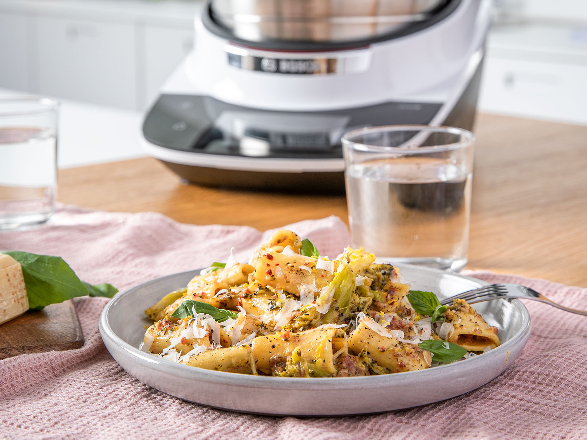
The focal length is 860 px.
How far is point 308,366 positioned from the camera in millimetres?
476

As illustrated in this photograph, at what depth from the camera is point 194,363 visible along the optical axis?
1.63ft

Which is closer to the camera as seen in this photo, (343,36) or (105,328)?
(105,328)

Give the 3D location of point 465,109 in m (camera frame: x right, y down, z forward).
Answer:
(0.22, -0.14, 1.09)

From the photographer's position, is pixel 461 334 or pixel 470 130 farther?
pixel 470 130

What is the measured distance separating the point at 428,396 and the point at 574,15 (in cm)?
314

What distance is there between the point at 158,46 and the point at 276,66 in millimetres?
2668

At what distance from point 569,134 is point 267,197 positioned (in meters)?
0.64

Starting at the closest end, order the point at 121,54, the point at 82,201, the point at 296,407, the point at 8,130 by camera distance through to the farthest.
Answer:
1. the point at 296,407
2. the point at 8,130
3. the point at 82,201
4. the point at 121,54

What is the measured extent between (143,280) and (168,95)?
18.3 inches

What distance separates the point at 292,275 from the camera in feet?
1.82

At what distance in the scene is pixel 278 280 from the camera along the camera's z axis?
1.82ft

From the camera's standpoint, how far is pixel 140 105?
3.86 metres

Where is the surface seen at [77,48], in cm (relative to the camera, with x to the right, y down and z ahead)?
(-100, -80, 402)

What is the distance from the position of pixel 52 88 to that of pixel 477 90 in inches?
139

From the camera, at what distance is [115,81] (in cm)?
394

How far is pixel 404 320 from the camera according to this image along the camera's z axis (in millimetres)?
541

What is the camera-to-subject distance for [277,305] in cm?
54

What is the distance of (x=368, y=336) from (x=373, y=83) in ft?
2.06

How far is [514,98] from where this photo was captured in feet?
9.04

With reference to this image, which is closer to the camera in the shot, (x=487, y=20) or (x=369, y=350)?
(x=369, y=350)

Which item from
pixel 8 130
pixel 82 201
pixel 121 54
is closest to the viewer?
pixel 8 130

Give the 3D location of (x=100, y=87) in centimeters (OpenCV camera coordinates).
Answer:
(-90, -62, 403)
